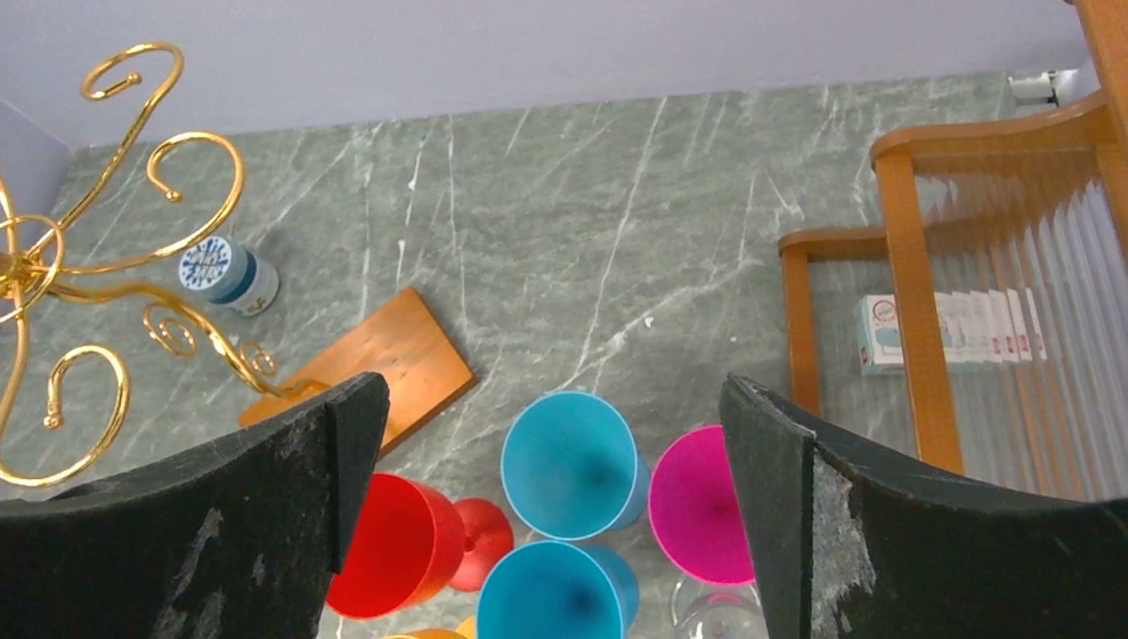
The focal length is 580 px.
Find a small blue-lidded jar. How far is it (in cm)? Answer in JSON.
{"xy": [225, 273], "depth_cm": 55.4}
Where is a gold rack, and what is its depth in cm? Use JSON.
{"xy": [33, 269], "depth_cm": 25.8}
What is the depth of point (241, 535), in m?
0.09
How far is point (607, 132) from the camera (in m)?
0.61
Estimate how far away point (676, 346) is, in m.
0.52
